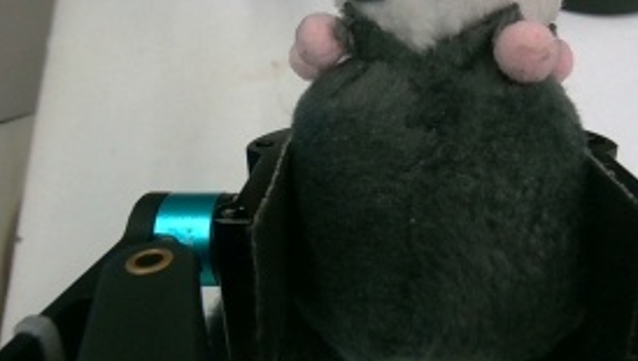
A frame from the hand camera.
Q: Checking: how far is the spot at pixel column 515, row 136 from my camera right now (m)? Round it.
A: 0.06 metres
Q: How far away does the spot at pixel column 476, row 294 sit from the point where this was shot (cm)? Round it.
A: 6 centimetres
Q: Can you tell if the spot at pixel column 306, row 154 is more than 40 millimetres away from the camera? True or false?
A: true
